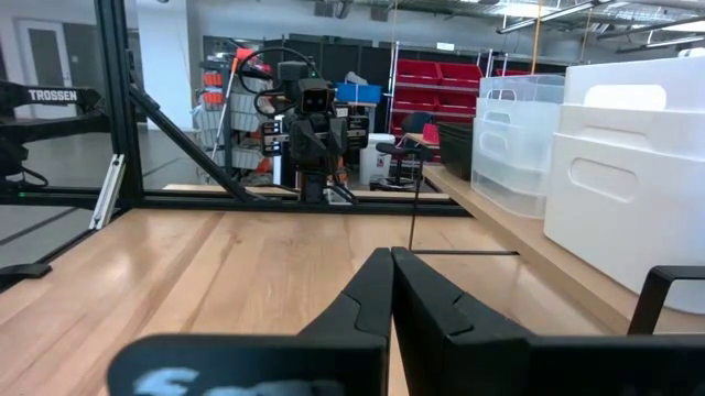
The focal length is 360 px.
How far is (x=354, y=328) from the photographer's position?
5.9 cm

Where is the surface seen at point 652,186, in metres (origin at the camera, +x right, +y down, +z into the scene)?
(0.157, -0.007, 0.186)

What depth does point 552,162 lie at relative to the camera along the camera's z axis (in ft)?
0.868

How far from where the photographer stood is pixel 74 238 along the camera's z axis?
552 mm

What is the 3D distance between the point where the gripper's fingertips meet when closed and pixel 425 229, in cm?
59.6

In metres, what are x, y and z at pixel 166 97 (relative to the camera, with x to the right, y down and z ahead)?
(-2.462, -1.348, 4.645)

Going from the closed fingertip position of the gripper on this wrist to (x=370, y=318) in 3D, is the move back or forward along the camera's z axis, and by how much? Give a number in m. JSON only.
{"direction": "back", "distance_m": 0.046}

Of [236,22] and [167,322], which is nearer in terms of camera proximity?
[167,322]

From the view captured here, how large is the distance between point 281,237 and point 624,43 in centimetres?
556.8

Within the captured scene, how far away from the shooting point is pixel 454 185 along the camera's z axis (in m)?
0.430

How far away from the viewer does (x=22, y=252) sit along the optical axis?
1.692ft

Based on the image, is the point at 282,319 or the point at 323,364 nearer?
the point at 323,364

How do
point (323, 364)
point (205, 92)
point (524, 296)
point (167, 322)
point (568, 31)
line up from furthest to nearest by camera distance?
point (568, 31) > point (205, 92) > point (524, 296) > point (167, 322) > point (323, 364)

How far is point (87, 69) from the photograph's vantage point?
3.553 metres

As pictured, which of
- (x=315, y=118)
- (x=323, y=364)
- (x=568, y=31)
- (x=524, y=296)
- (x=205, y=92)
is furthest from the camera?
(x=568, y=31)

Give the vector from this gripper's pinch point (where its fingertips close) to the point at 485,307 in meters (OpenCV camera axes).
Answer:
(0.014, 0.002, -0.042)

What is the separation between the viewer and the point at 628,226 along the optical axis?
202 millimetres

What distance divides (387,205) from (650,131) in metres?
0.588

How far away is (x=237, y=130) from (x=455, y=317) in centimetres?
280.2

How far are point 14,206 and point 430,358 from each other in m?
0.942

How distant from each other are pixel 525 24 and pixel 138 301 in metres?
5.377

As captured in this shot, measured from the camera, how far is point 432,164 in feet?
1.782

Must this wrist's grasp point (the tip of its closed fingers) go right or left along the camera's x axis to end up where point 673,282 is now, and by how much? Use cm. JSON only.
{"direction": "right", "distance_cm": 13.1}

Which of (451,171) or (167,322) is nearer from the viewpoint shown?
(167,322)

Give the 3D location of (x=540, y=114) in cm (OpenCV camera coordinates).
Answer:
(15.4, -7.0, 29.3)

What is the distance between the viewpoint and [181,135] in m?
0.667

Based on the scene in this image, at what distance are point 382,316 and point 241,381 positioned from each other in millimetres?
32
